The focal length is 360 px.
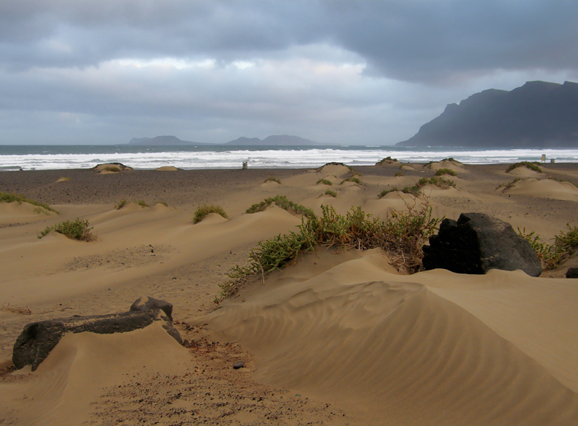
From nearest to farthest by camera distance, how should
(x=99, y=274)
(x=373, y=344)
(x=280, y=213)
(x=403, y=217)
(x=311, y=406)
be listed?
1. (x=311, y=406)
2. (x=373, y=344)
3. (x=403, y=217)
4. (x=99, y=274)
5. (x=280, y=213)

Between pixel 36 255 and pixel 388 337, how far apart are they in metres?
8.45

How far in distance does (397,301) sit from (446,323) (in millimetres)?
619

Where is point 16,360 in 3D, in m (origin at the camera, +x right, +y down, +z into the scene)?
(-2.42, 1.31, 3.22)

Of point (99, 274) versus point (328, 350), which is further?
point (99, 274)

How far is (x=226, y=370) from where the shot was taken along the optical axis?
3.49m

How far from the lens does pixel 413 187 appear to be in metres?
16.0

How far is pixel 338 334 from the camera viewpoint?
355 centimetres

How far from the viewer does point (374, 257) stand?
5.30 m

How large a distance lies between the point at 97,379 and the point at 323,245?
139 inches

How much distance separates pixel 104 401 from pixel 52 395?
1.36 feet

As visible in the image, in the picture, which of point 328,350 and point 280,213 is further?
point 280,213

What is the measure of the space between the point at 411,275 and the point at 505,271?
111 cm

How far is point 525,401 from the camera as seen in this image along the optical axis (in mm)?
2211

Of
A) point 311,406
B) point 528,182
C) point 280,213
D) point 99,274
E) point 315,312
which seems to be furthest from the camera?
point 528,182

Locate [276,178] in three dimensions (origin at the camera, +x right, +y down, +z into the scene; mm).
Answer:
(-843, -2288, 24016)

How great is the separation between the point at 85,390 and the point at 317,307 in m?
2.38

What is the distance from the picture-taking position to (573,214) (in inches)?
493

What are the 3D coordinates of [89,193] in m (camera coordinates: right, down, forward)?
(-11.14, -1.12, 20.23)

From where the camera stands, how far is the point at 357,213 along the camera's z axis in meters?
5.84

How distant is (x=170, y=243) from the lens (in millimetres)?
10086

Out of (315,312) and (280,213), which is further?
(280,213)

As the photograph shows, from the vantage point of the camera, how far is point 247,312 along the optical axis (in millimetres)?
4793
